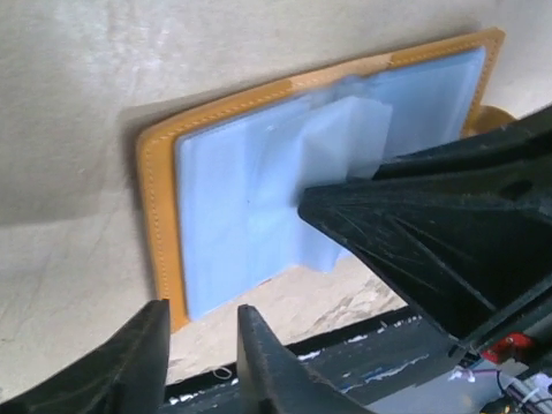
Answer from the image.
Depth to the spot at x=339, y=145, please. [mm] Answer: I'd say 193 millimeters.
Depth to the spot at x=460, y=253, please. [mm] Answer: I'd say 175 millimeters.
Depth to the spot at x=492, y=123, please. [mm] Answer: I'd say 241 millimeters.
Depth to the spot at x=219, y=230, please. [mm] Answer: I'd say 184 millimeters.
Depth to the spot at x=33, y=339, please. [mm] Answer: I'd say 176 millimeters.
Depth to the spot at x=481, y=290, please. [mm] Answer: I'd say 173 millimeters.
